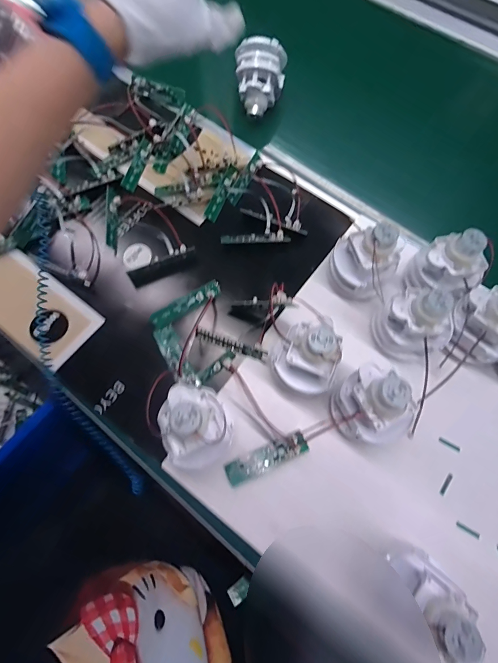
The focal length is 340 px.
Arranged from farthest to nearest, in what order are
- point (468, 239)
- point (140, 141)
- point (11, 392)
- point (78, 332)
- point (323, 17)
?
point (323, 17)
point (11, 392)
point (140, 141)
point (78, 332)
point (468, 239)

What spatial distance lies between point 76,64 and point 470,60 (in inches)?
37.20

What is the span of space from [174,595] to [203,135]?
1.794ft

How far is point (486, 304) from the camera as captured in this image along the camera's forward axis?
1.066 feet

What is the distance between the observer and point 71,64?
211 millimetres

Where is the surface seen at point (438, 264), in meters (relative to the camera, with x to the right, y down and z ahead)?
(0.192, -0.067, 0.345)

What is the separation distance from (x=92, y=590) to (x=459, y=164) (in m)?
1.108

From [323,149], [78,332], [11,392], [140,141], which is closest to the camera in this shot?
[78,332]

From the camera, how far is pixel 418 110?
87.5 centimetres

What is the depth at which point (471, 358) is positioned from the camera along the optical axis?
1.144 ft

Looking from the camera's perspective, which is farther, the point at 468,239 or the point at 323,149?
the point at 323,149

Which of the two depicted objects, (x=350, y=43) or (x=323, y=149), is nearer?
(x=350, y=43)

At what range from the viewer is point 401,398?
0.274 metres

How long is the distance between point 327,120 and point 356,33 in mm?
194

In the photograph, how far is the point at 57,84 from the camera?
0.699ft

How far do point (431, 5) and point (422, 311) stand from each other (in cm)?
83.9

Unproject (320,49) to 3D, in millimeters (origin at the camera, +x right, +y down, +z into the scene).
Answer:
(187, -735, 887)

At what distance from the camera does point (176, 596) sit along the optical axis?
319 mm

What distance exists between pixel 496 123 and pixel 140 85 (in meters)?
0.823

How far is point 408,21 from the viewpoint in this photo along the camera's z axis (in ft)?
2.604

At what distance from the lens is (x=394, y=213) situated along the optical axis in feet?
3.314

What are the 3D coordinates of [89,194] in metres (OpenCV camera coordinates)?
(-0.205, -0.176, 0.438)

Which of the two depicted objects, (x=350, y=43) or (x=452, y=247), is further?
(x=350, y=43)
